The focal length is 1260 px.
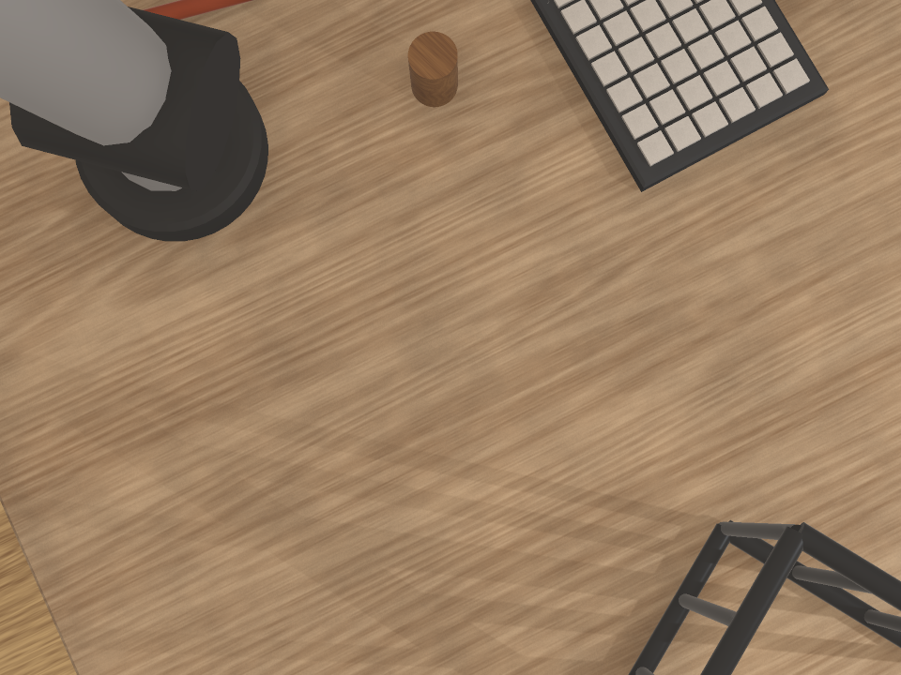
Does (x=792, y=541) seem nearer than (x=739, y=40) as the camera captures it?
Yes

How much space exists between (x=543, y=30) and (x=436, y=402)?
0.24 m

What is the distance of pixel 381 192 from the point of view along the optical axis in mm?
773

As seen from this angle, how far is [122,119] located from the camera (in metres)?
0.59

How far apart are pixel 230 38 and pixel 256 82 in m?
0.13

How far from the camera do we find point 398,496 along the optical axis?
2.451 ft

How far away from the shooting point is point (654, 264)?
0.77 metres

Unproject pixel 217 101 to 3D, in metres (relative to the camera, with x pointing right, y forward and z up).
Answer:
(-0.122, 0.659, 0.124)

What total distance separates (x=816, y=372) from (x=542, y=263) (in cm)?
17.7

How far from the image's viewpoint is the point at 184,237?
2.482 feet

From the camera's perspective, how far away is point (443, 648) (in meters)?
0.73

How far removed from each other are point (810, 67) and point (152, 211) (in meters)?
0.41

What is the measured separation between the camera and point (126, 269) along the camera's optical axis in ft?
2.52

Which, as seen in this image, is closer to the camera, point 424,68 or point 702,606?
point 702,606

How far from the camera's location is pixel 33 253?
76.9 centimetres

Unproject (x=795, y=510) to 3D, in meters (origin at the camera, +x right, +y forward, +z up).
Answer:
(0.204, 0.744, -0.103)

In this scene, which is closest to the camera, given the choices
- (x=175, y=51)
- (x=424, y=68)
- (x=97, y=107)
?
(x=97, y=107)
